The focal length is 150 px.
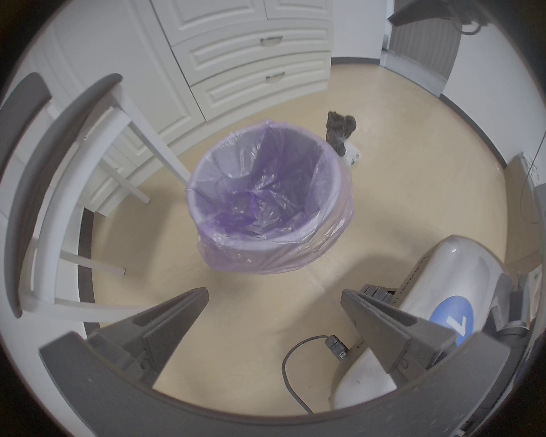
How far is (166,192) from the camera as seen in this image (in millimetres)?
547

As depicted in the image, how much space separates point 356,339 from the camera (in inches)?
11.01

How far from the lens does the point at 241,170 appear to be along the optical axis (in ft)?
0.86

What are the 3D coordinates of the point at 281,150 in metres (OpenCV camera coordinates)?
(0.018, -0.130, 0.260)

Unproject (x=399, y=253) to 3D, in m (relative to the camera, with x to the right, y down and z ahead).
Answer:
(0.373, 0.102, 0.344)

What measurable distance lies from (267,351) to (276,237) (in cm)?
34.3

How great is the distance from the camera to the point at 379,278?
0.33 meters

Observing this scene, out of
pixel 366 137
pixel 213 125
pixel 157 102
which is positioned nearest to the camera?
pixel 157 102

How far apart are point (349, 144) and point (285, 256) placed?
0.47 meters

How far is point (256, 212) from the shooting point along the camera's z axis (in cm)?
27.7

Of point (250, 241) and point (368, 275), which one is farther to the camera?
point (368, 275)

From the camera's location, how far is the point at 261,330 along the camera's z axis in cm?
31.9

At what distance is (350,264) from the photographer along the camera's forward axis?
14.05 inches

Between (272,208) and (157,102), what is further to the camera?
(157,102)

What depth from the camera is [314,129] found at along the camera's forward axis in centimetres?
57.7

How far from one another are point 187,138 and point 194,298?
77.2 centimetres

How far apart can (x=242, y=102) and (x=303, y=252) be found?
29.92 inches

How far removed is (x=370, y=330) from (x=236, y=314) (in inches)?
14.73

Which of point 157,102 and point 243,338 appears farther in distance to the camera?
point 157,102

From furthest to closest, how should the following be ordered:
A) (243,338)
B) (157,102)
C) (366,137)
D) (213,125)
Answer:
(213,125), (366,137), (157,102), (243,338)

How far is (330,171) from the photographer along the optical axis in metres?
0.19

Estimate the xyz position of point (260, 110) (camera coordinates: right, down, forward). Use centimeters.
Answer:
(-6.4, -58.8, 68.6)

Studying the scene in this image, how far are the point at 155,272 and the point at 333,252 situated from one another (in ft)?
1.91
